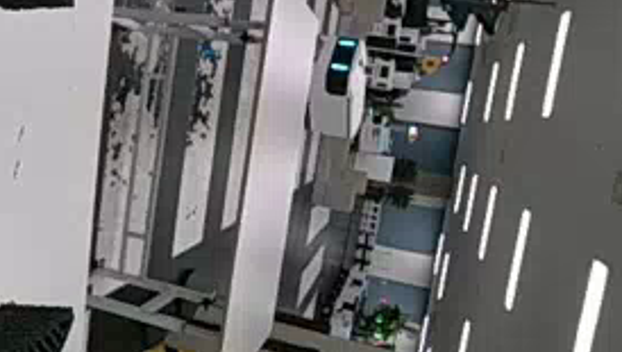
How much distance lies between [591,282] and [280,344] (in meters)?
2.811

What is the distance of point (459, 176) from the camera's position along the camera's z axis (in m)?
11.897

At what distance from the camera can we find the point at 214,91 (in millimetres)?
2816

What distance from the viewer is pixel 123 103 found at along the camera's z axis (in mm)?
1923

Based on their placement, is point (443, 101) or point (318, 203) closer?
point (318, 203)

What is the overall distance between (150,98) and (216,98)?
76.0 centimetres

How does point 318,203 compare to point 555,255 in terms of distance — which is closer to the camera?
point 555,255

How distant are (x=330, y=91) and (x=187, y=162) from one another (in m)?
1.493

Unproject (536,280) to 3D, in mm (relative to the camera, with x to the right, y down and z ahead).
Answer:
(2348, 1092, 5476)

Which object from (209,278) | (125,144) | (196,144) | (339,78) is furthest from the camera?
(339,78)

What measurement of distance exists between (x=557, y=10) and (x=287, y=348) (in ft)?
19.780

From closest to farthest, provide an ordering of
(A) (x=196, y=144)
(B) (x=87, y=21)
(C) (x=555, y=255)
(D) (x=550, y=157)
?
(B) (x=87, y=21)
(A) (x=196, y=144)
(C) (x=555, y=255)
(D) (x=550, y=157)

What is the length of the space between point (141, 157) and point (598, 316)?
3.533m

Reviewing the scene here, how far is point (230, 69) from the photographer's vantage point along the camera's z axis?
2.996 m

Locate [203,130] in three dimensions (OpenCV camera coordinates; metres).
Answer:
(-0.616, -0.259, 2.744)

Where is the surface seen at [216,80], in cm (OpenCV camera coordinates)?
(-55.3, -55.7, 281.4)

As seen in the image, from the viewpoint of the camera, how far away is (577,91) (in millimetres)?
5242

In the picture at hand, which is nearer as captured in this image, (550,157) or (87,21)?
(87,21)

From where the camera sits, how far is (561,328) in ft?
15.039

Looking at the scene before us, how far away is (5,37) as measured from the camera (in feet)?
1.406

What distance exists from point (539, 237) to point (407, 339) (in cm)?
731.6

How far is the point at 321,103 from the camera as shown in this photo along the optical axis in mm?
3865

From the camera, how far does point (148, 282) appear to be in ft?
6.156
